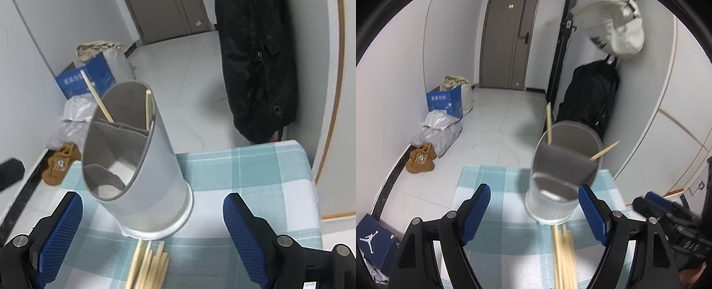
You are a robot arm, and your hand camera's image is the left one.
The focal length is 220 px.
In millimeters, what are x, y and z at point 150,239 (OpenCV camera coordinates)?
(-34, 126, 272)

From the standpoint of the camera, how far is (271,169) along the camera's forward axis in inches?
12.01

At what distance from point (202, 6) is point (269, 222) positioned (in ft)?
7.80

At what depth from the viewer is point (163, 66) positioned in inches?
70.17

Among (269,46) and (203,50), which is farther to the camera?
(203,50)

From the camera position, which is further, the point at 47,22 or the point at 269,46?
the point at 47,22

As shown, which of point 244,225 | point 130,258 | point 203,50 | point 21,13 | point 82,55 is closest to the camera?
point 244,225

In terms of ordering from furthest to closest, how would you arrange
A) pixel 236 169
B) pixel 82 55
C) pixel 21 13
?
pixel 82 55, pixel 21 13, pixel 236 169

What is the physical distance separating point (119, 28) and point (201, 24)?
0.91 m

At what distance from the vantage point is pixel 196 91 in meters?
1.34

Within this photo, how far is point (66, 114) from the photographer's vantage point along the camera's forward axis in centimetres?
127.0

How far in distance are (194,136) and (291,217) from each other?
0.82 metres

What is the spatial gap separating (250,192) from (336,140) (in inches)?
7.05

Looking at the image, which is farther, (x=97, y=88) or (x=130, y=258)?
(x=97, y=88)

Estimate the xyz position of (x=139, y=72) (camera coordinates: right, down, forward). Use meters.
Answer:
(-0.322, -0.617, 1.823)

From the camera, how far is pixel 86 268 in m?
0.26

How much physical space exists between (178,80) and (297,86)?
3.914 ft

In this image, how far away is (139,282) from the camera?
0.763ft

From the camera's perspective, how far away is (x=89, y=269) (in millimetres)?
259

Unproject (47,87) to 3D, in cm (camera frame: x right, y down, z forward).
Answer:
(-82.9, -36.3, 121.3)

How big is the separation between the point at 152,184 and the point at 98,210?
175 mm

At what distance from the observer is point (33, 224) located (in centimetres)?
87.3

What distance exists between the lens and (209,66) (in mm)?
1562
